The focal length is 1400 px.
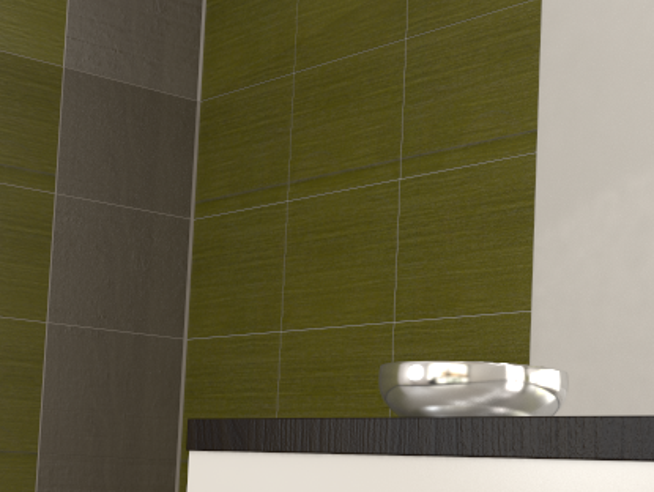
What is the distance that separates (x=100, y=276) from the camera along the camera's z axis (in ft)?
15.0

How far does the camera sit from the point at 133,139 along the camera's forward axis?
4.72 metres

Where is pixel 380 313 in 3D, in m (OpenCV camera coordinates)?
(0.15, 0.19, 4.03)

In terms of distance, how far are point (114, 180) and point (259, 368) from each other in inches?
31.7

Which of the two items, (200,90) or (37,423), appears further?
(200,90)

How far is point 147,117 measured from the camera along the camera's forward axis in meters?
4.76

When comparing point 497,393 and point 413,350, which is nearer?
point 497,393

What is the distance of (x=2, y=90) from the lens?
4423 mm

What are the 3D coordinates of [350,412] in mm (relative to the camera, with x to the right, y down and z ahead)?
(69, 487, 4064)

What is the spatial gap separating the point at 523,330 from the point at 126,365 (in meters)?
1.56

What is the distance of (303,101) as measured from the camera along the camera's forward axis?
14.6 feet

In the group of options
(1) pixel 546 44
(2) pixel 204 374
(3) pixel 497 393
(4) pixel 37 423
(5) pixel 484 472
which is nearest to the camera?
(5) pixel 484 472

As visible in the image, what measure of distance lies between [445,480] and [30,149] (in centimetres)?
290

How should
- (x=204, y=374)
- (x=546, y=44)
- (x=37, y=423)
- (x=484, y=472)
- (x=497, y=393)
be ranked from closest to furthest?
(x=484, y=472) < (x=497, y=393) < (x=546, y=44) < (x=37, y=423) < (x=204, y=374)

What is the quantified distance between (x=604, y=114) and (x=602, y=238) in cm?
31

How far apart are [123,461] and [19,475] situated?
38 cm

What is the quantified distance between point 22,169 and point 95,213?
0.29 m

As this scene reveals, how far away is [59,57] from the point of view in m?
4.57

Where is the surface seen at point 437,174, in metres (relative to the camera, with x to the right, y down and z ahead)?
(0.31, -0.20, 3.93)

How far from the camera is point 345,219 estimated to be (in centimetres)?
421

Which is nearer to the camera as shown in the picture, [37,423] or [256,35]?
[37,423]

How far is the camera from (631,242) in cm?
337

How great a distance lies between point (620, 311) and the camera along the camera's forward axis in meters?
3.36
